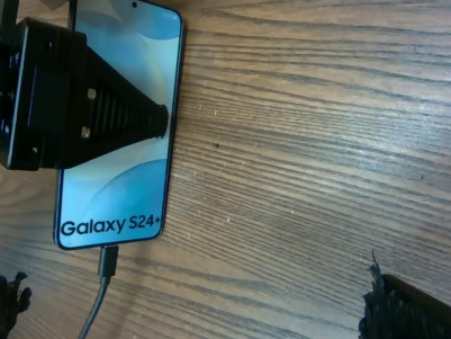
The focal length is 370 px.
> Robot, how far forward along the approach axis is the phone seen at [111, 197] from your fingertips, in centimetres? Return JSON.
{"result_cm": 13.0}
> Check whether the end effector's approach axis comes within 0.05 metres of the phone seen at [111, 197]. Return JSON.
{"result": false}
